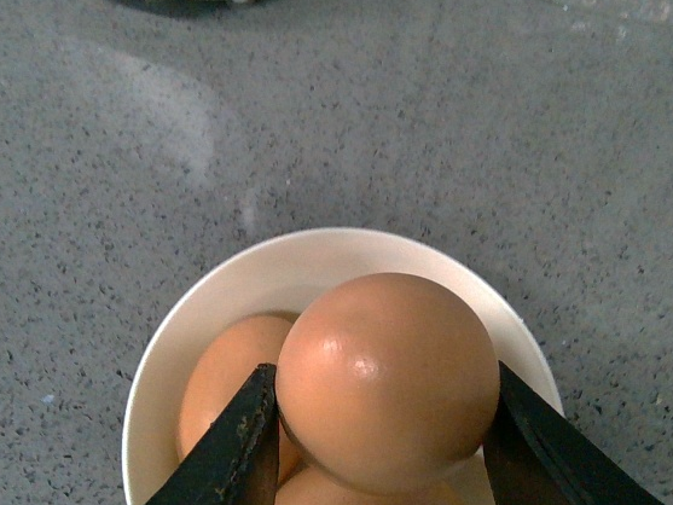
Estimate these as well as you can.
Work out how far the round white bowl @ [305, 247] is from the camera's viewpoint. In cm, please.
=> about 15.6 centimeters
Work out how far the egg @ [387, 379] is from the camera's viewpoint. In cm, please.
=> about 7.8 centimeters
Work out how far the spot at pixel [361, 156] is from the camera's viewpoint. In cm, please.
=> about 24.1 centimeters
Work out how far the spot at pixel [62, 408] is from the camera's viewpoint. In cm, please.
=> about 17.2 centimeters
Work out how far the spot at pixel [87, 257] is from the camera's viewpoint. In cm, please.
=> about 20.6 centimeters
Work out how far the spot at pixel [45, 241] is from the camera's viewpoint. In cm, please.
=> about 21.0 centimeters
